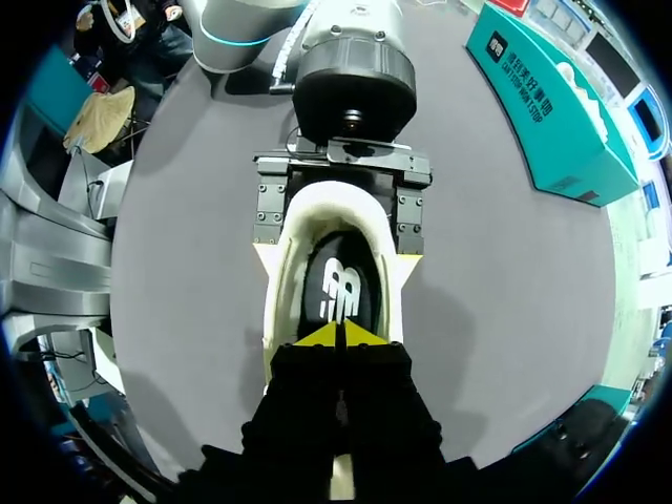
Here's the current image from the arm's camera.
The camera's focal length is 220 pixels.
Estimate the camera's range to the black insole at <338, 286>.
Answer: 15.5 cm
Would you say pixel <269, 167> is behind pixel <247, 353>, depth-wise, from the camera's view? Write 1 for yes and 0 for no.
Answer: 0
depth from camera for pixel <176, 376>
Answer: 17.3 cm
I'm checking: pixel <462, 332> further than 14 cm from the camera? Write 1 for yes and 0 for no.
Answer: 1
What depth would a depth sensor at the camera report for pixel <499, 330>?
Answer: 18.3 cm
